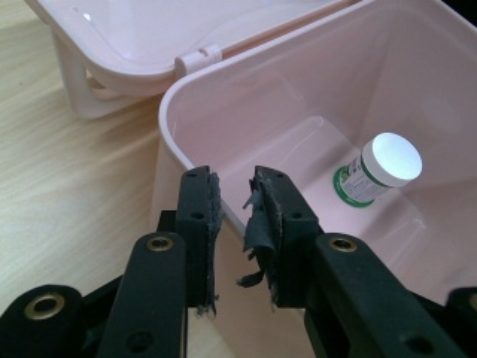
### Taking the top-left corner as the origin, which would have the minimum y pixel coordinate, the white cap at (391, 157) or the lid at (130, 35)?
the lid

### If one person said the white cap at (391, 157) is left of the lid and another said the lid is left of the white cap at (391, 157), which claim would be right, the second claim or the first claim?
the second claim

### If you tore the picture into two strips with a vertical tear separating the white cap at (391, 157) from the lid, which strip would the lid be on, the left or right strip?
left

